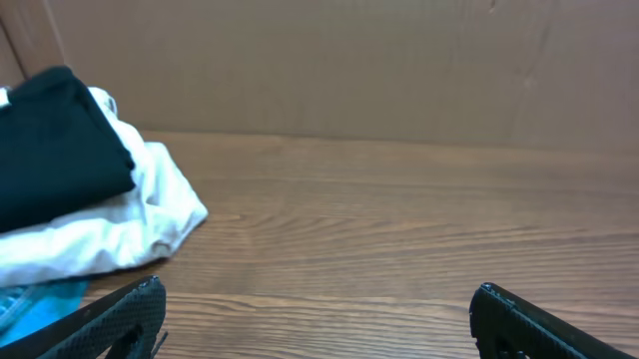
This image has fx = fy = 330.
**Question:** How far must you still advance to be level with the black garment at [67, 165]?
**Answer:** Measured along the approach axis, the fingertips are short of the black garment at [67, 165] by 17.6 centimetres.

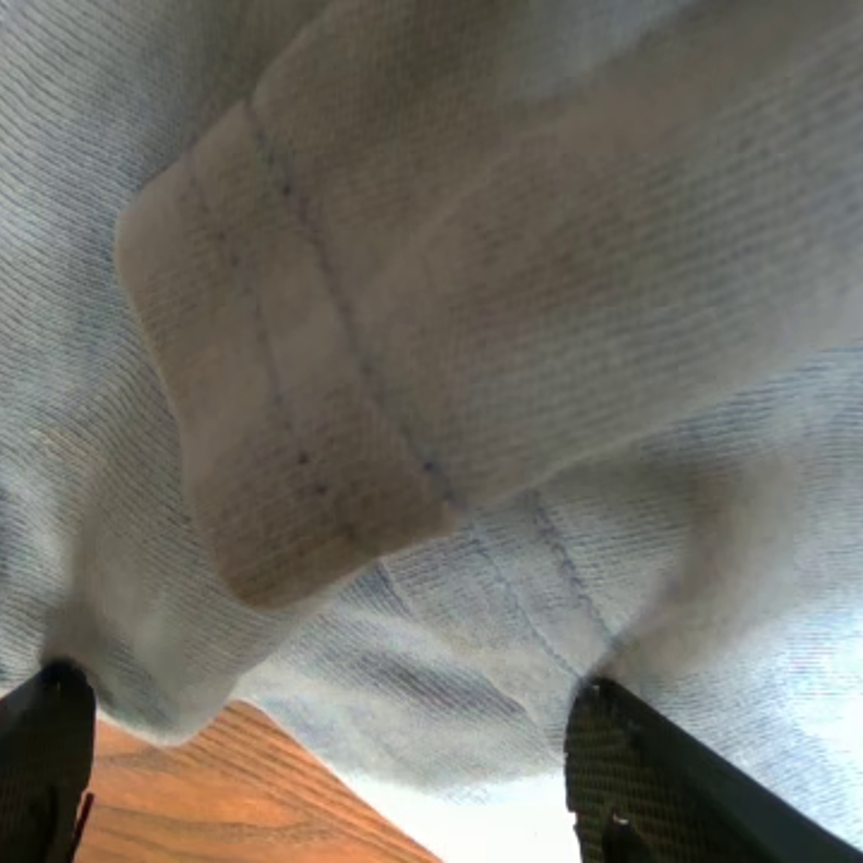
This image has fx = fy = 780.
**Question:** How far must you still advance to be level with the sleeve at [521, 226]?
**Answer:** Measured along the approach axis, the fingertips are short of the sleeve at [521, 226] by 0.7 centimetres.

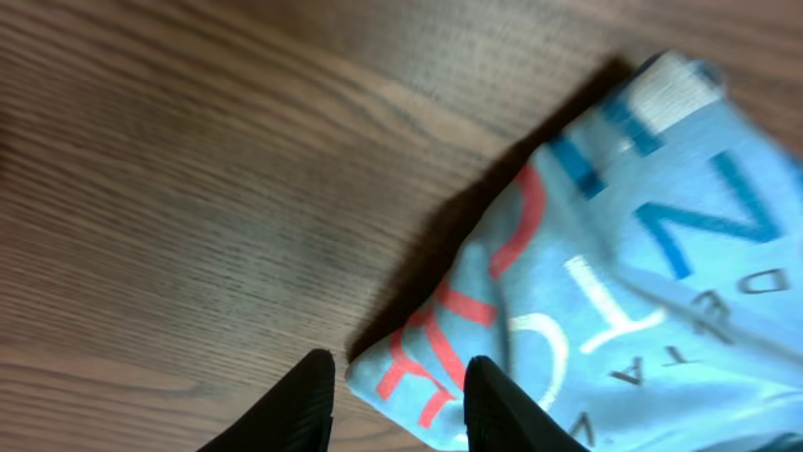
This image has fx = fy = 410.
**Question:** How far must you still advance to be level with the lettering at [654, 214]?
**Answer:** Measured along the approach axis, the fingertips are short of the lettering at [654, 214] by 4.4 centimetres.

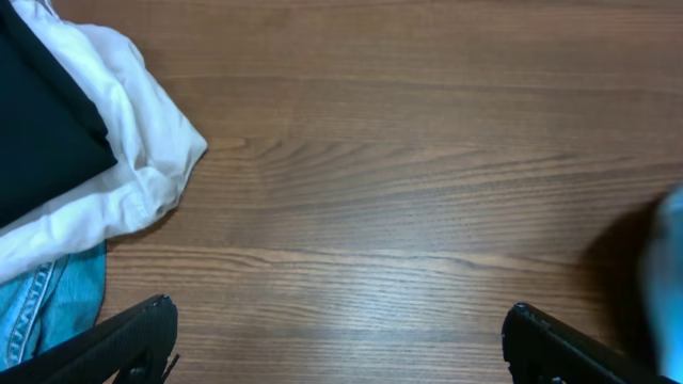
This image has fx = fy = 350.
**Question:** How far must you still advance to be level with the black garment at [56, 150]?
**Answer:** Measured along the approach axis, the fingertips are short of the black garment at [56, 150] by 16.1 centimetres.

